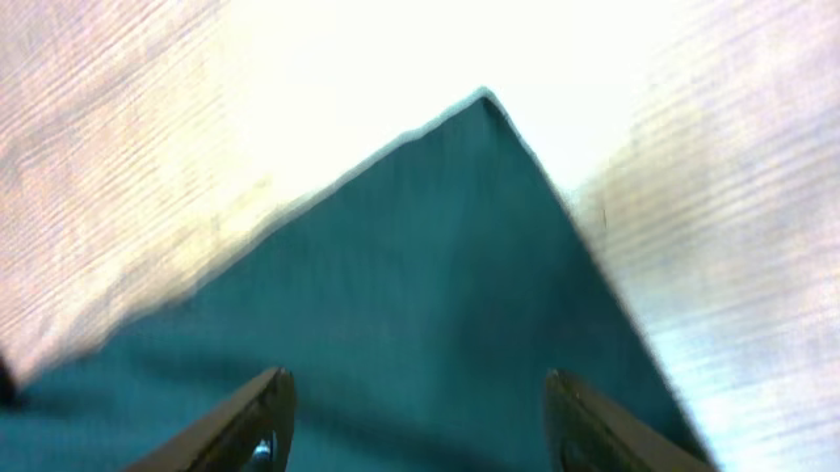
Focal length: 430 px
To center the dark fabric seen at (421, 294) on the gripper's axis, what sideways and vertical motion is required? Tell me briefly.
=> Move 0.2 centimeters right and 3.8 centimeters down.
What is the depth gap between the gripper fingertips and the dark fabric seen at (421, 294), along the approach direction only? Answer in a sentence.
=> Depth-wise, along the approach, the dark fabric seen at (421, 294) lies in front of the fingers by 10.0 centimeters.
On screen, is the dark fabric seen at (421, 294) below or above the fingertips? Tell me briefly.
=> The dark fabric seen at (421, 294) appears above the fingertips in the frame.
